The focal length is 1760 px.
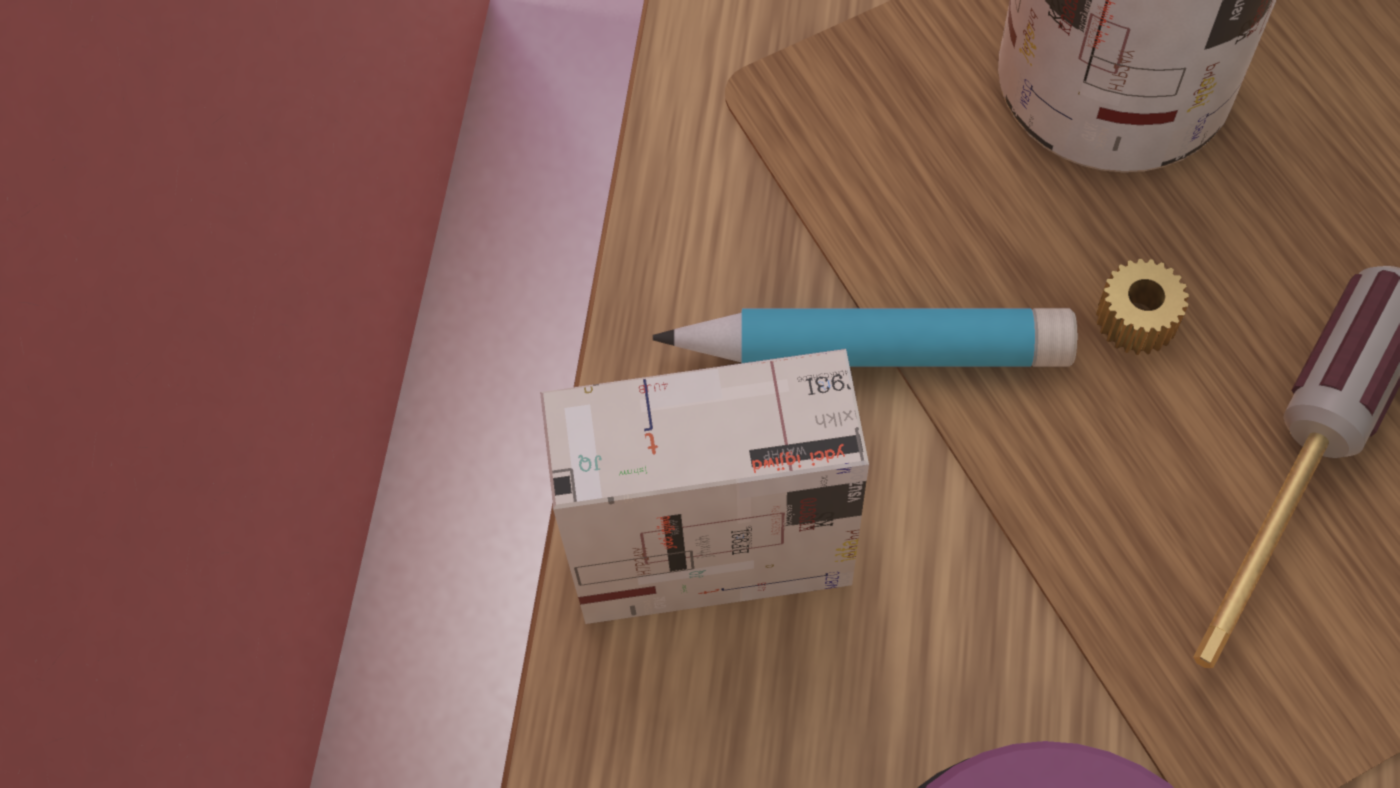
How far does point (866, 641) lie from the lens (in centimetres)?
48.5

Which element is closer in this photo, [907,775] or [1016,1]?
[907,775]

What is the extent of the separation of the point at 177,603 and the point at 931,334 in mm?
479

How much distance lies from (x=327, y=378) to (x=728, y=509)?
661mm

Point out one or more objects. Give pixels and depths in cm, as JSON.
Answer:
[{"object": "marker", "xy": [890, 336], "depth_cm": 50.5}, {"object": "box", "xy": [708, 484], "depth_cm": 41.4}]

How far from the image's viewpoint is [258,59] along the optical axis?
87.6cm

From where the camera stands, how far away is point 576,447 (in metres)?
0.418

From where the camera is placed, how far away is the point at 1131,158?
53.4 centimetres

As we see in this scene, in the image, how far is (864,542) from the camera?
498mm

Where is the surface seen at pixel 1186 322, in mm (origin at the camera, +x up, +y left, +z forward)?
(21, -144, 522)

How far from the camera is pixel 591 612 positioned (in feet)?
1.578

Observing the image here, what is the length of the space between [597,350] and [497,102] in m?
0.832

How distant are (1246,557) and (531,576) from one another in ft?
2.408

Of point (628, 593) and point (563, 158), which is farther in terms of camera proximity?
point (563, 158)

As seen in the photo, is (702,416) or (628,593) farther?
(628,593)

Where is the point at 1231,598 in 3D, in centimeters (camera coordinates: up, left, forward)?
(-5.4, -14.2, 46.9)

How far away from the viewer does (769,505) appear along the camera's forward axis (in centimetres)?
42.9

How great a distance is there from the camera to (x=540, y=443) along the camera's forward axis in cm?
120.0
